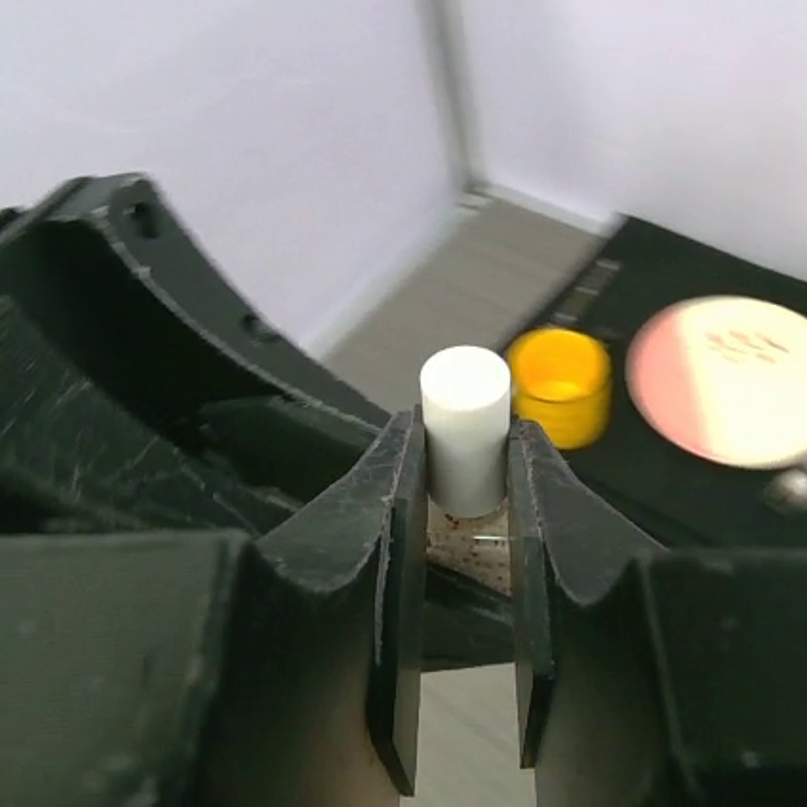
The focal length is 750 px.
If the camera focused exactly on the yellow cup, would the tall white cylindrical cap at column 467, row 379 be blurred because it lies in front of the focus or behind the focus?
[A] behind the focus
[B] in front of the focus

[B] in front of the focus

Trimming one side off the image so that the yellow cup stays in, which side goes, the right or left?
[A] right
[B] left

[B] left

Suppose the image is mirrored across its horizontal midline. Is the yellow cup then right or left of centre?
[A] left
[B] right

[B] right

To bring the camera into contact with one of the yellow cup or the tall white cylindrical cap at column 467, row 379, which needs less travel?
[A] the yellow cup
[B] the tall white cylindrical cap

[B] the tall white cylindrical cap

